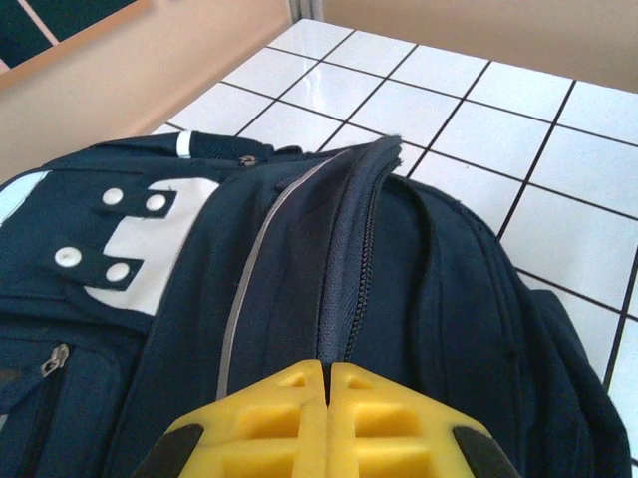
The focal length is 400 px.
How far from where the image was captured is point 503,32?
0.52m

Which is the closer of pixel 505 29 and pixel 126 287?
pixel 126 287

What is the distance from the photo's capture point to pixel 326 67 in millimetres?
525

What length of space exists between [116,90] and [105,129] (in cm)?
4.8

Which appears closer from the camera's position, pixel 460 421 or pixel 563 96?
pixel 460 421

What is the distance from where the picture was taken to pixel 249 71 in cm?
53.5

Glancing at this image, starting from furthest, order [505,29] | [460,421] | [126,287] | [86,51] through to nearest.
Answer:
[505,29] → [86,51] → [126,287] → [460,421]

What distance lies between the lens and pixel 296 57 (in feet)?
1.79

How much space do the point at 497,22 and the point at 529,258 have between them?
1.190 feet

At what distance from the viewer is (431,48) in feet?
1.75

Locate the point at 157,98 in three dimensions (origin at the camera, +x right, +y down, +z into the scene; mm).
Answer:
(-205, -184, 502)

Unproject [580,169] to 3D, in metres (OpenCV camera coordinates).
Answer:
(0.254, -0.069, 0.376)

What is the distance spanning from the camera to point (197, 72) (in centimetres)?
54.0

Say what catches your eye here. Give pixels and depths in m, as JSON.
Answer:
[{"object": "zipper", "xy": [351, 289], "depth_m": 0.113}]

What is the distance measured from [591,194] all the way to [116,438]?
1.349 feet

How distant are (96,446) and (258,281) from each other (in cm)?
13.1

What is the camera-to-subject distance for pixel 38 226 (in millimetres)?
271

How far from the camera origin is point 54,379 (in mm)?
210
